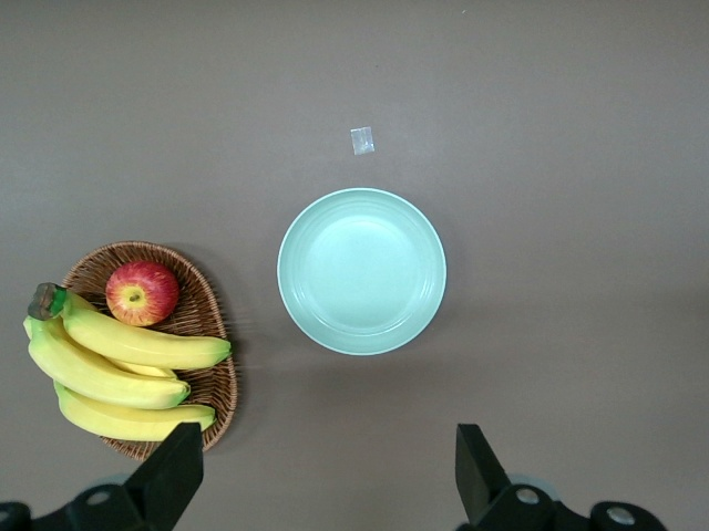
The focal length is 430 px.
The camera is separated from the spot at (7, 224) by 539 millimeters.
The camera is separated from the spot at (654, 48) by 475 millimeters.
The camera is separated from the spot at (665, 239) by 502 millimeters.
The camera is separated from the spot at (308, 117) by 504 millimeters.
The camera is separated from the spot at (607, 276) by 511 millimeters.
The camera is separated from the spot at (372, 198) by 504 millimeters.
